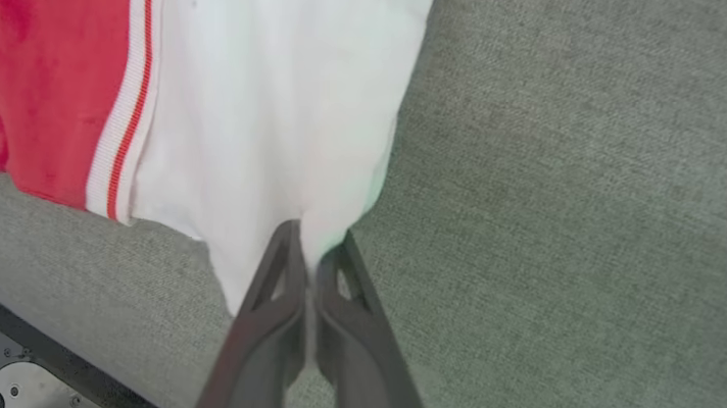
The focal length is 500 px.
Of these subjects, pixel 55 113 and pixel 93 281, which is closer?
pixel 55 113

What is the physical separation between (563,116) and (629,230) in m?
0.032

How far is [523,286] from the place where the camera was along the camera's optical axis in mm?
142

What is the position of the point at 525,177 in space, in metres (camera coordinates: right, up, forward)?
(0.042, 0.007, 0.138)

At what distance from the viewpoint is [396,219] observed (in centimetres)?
14.6

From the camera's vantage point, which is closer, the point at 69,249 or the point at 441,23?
the point at 441,23

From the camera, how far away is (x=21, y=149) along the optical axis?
15.6 cm

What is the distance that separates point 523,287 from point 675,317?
3.6cm

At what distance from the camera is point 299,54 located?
0.422 feet

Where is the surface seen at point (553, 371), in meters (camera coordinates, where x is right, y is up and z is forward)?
(0.049, -0.044, 0.144)

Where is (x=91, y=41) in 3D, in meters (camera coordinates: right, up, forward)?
(-0.085, 0.051, 0.145)

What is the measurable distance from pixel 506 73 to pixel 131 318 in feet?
0.505

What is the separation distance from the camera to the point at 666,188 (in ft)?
0.435

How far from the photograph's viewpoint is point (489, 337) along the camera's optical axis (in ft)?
0.478

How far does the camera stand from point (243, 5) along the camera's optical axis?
0.427 feet

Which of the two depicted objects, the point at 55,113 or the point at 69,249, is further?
the point at 69,249

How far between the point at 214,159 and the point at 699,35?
0.416ft

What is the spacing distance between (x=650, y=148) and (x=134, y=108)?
0.467 feet

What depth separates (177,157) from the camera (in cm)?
14.7

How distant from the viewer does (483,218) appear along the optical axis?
5.57 inches

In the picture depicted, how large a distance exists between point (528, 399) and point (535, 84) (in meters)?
0.084
